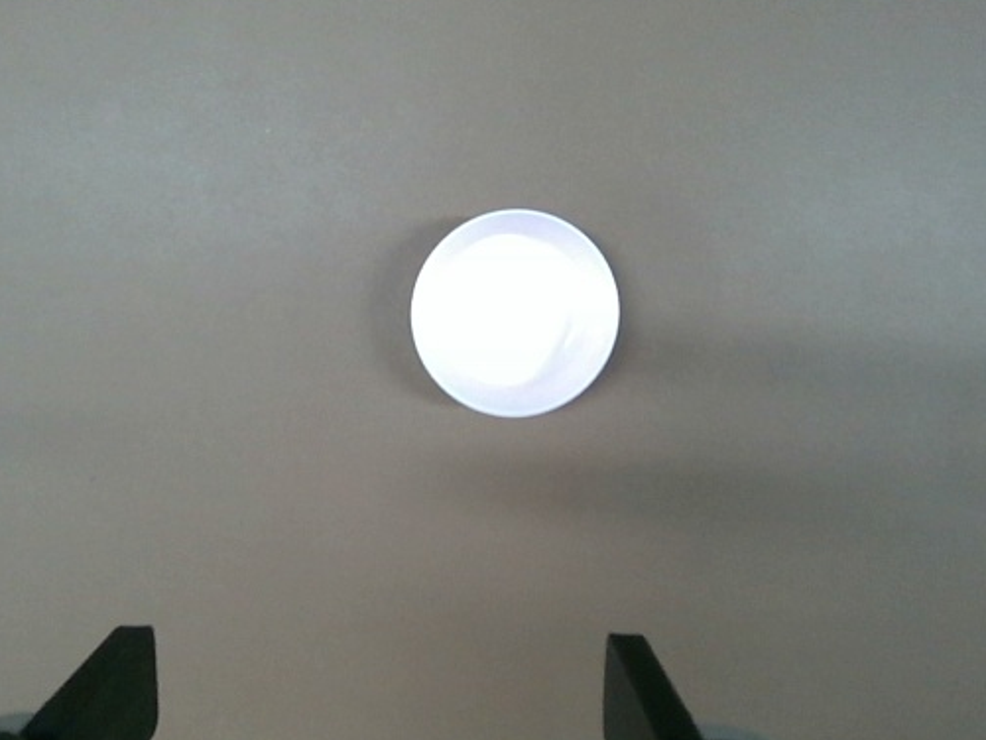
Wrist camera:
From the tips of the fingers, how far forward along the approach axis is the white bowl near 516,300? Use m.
About 0.327 metres.
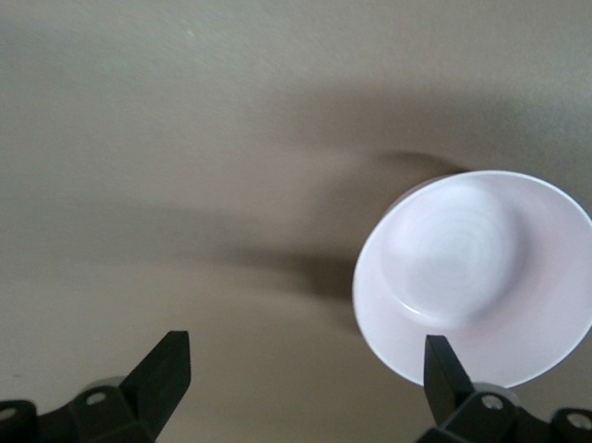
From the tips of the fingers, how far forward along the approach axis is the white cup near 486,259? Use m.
About 0.074 metres.
